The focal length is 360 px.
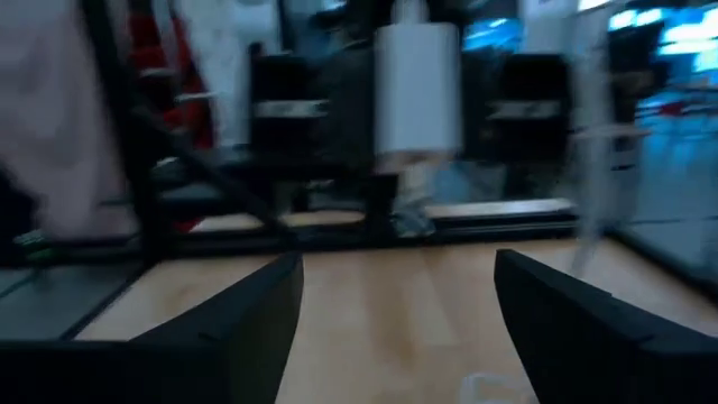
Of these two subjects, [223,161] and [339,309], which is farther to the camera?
[223,161]

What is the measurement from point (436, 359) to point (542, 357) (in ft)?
0.952

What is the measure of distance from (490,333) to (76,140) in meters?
2.045

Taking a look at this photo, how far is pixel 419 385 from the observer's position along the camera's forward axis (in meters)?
0.315

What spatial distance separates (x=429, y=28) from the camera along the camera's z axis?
0.467 feet

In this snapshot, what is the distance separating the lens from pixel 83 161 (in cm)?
172.9

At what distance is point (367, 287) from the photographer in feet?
1.550

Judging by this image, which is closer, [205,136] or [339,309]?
[339,309]

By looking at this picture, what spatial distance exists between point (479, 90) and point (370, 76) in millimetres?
86

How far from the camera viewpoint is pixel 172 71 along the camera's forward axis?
1.775 metres

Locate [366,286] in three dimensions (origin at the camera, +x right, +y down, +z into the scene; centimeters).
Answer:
(0.5, 10.9, 47.3)

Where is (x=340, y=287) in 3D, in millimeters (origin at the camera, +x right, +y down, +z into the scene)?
(-29, 111, 474)

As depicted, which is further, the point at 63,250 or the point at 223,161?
the point at 223,161

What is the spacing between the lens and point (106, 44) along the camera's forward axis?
46.5 centimetres

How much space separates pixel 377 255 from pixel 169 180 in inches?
23.83

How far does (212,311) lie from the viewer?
0.067 meters

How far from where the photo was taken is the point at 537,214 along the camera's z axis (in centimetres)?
62.9
